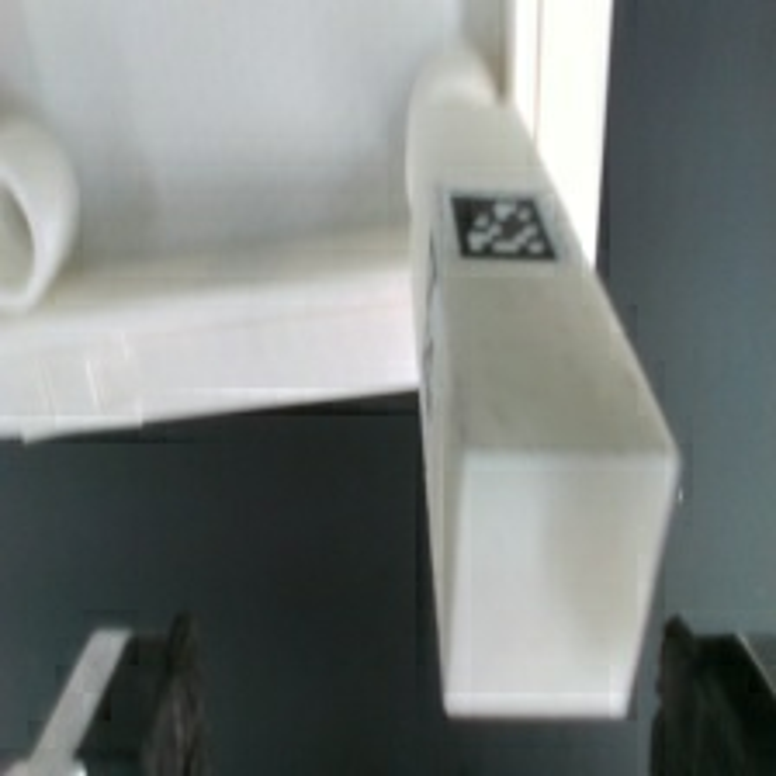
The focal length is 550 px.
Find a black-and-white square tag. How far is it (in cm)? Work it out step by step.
Location: (490, 226)
Edge pixels: (459, 226), (545, 226)
Size in the image = 545 - 459 = 86 px
Actual size ≈ 1.9 cm
Distance from the camera = focal length * actual size / size in the image = 550 * 1.9 / 86 = 12.2 cm
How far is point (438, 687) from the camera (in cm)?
29.3
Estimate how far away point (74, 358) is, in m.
0.208
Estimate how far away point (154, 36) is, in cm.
20.0
